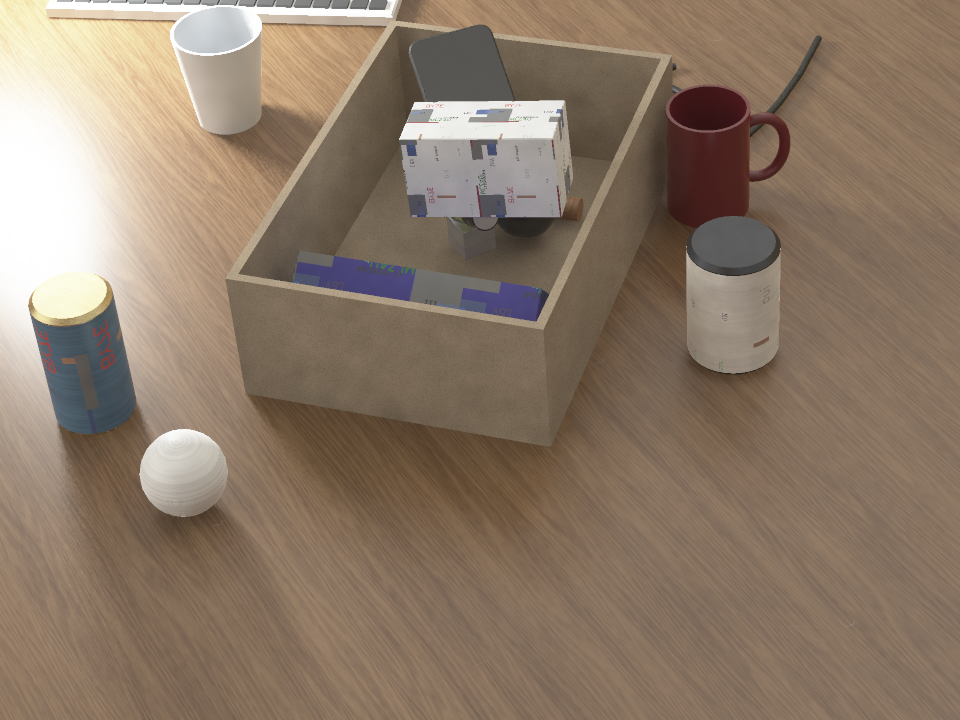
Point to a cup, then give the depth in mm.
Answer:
(221, 66), 2092 mm

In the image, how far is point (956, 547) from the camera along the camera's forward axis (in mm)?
1689

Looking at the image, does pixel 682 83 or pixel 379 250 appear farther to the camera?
pixel 682 83

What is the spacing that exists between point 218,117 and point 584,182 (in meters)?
0.35

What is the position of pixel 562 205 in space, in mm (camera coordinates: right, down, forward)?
(67, -126, 1872)

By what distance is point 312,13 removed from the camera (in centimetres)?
228.0

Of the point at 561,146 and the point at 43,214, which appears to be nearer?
the point at 561,146

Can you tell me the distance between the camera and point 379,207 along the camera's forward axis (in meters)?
2.05

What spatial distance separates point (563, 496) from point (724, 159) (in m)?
0.36

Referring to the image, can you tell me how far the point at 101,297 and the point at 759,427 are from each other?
1.716 ft

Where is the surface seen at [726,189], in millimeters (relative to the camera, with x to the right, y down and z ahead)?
(211, -146, 1972)

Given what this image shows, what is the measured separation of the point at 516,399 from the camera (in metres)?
1.78

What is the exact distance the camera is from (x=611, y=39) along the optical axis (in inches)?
87.91

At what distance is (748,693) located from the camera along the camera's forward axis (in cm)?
159.7

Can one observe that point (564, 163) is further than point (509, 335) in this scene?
Yes

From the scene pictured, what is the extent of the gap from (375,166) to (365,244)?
9.1 centimetres

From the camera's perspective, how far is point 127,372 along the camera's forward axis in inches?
72.25

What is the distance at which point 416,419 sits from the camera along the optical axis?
182.8 cm
